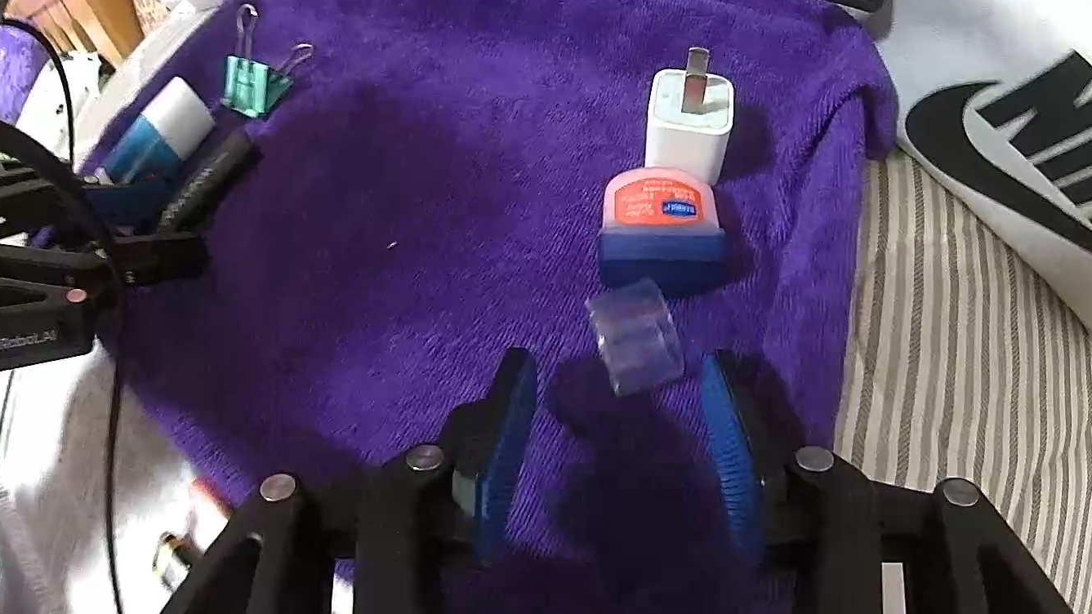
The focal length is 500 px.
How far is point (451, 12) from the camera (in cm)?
20.1
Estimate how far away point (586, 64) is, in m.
0.193
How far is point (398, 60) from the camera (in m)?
0.205
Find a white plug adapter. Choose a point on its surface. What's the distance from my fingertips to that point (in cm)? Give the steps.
Where the fingertips would meet: pixel (624, 374), depth ≈ 12.9 cm
White plug adapter: pixel (693, 104), depth ≈ 14.7 cm
Forward = object depth - fingertip depth = 14.7 - 12.9 = 1.8 cm
Right of the fingertips ≈ 2.1 cm
Down from the fingertips ≈ -7.6 cm
Distance = √(forward² + right² + down²) = √(1.8² + 2.1² + (-7.6)²) = 8.1 cm
